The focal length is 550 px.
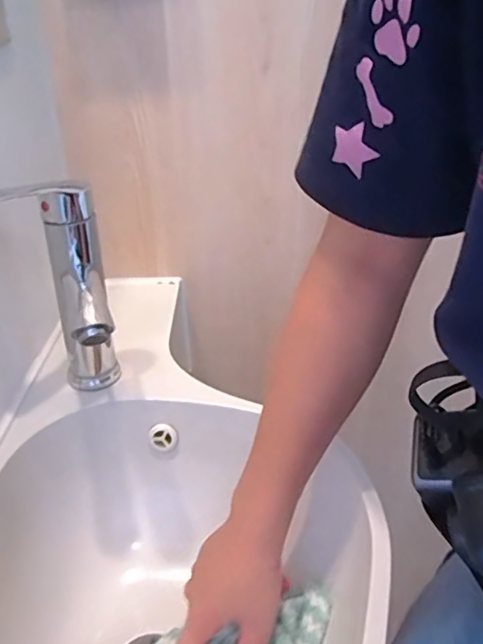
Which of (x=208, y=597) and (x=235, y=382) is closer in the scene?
(x=208, y=597)

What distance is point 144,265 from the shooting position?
70.5 centimetres

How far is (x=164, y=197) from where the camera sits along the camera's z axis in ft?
2.159

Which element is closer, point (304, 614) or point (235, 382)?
point (304, 614)

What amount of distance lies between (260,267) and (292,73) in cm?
23.4

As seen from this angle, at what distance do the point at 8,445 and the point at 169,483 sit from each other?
147 millimetres

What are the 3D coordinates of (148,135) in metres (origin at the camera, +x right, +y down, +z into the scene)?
(-0.109, -0.217, 0.627)

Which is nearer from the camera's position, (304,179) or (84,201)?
(304,179)

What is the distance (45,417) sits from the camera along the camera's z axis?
0.480 metres

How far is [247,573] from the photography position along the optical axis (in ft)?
1.272

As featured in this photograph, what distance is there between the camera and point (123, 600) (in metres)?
0.463

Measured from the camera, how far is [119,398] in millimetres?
505

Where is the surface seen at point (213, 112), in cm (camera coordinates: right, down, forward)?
(-3.3, -23.8, 61.7)

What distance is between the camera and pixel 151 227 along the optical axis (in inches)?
26.62

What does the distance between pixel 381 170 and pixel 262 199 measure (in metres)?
0.392

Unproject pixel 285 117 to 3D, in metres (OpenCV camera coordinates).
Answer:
(0.049, -0.230, 0.616)

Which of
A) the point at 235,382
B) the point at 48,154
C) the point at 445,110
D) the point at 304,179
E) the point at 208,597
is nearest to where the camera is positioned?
the point at 445,110

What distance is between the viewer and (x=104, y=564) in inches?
18.67

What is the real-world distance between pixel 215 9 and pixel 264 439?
451 mm

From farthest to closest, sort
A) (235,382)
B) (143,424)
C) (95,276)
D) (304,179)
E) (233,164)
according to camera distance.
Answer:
(235,382)
(233,164)
(143,424)
(95,276)
(304,179)

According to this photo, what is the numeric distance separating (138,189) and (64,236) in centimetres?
22.5

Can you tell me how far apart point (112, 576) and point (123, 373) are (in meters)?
0.181

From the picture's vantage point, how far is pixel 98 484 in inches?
19.44
